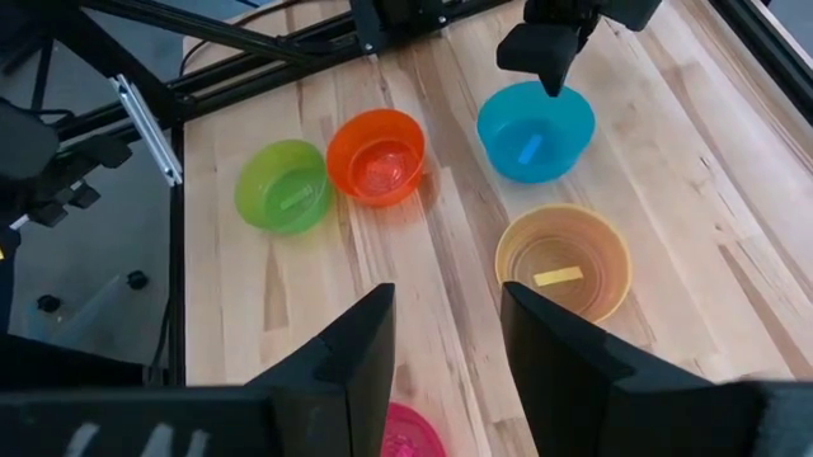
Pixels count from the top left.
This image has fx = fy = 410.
Which side of the yellow bowl @ (563, 253) do I nudge, left or right, so it ends up farther from the middle of the image?
left
If the photo were rotated 360 degrees, which side would the yellow bowl @ (563, 253) end up on, left or right?
right
